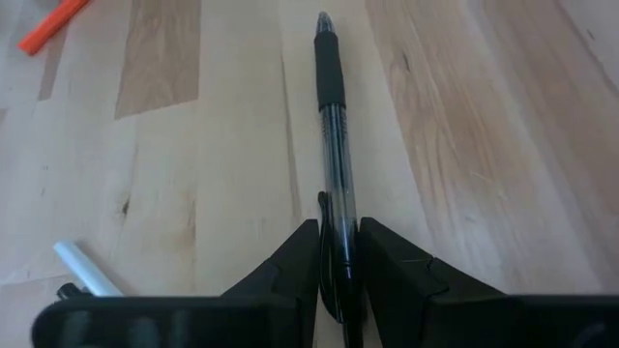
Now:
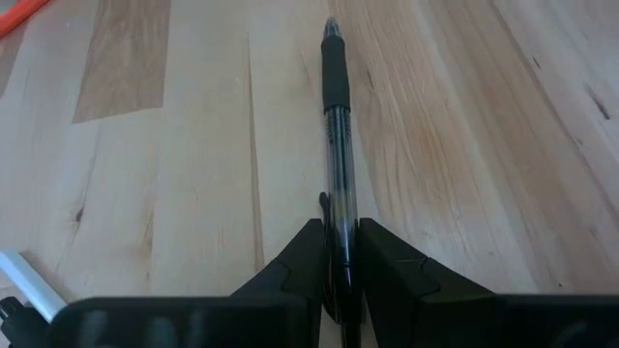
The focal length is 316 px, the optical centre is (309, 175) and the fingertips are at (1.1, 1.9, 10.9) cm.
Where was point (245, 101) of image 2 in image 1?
[279, 91]
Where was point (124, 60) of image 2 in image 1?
[159, 55]
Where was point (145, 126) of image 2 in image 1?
[182, 119]
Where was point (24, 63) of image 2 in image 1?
[68, 63]
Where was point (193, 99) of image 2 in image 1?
[228, 90]
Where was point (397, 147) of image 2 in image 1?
[438, 132]
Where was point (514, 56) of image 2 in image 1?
[565, 30]
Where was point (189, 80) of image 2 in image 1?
[222, 72]
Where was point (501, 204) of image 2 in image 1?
[553, 188]
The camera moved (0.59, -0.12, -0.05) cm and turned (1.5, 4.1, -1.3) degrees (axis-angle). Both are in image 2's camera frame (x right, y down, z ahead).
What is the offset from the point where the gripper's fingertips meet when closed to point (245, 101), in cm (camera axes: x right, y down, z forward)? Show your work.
Same point in image 1: (279, 91)
Lens distortion: small
Corrected for the turn = (279, 91) rotated by (-1.5, -4.1, 1.3) degrees = (258, 98)
Parallax in x = 258 - 245 = 13 px
Pixels from centre = 258 - 309 = -51 px
Depth = (focal length × move right - pixels from centre × move ahead) / parallax = (316 × 0.59 - (-51) × (-0.05)) / 13 = (186.44 - 2.55) / 13 = 183.89 / 13 = 14.1 cm
Right of the camera = (x - centre x) × depth / focal length = (245 - 309) × 14.1 / 316 = -2.9 cm
Down from the camera = (y - centre y) × depth / focal length = (101 - 175) × 14.1 / 316 = -3.3 cm
Offset = (right, down, depth) - fingertips = (-2.9, -3.3, 14.1) - (1.1, 1.9, 10.9) = (-4.0, -5.2, 3.2) cm
Is that point where the fingertips would close? no
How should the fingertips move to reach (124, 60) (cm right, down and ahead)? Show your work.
Same point in image 1: (159, 55)
Lens distortion: small
Corrected for the turn = (159, 55) rotated by (-1.5, -4.1, 1.3) degrees = (135, 56)
Parallax in x = 135 - 124 = 11 px
Pixels from centre = 135 - 309 = -174 px
Depth = (focal length × move right - pixels from centre × move ahead) / parallax = (316 × 0.59 - (-174) × (-0.05)) / 11 = (186.44 - 8.7) / 11 = 177.74 / 11 = 16.2 cm
Right of the camera ≈ -9.7 cm
Down from the camera ≈ -6.0 cm
Offset = (right, down, depth) - fingertips = (-9.7, -6.0, 16.2) - (1.1, 1.9, 10.9) = (-10.8, -7.9, 5.3) cm
Is that point where the fingertips would close? no
